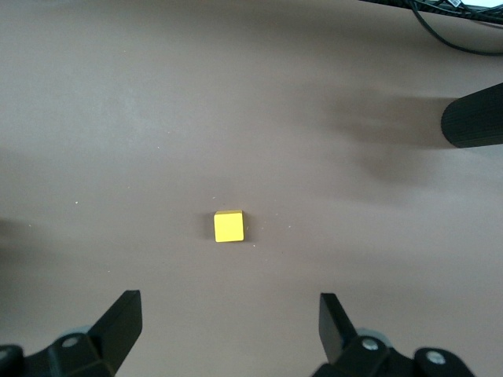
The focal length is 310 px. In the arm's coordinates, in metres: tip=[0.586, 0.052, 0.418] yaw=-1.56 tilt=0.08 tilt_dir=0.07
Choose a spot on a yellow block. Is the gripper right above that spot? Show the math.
Yellow block: pixel (229, 231)
Spot straight below the gripper: (246, 214)
Offset right in the image ≈ -0.029 m
Offset up in the image ≈ -0.025 m
Image right, in the arm's axes = (cos(yaw), sin(yaw)) = (cos(-1.56), sin(-1.56)) = (0.011, -1.000)
Image up, in the arm's axes = (-sin(yaw), cos(yaw)) = (1.000, 0.011)
Move = offset right * image right + offset up * image up = -0.029 * (0.011, -1.000) + (-0.025) * (1.000, 0.011) = (-0.025, 0.029) m
Target = tip + move = (0.586, 0.052) + (-0.025, 0.029) = (0.561, 0.081) m
Distance to move = sqrt((-0.025)^2 + 0.029^2) = 0.038 m
Lined up (within 0.02 m)? 0.038 >= 0.02, so no
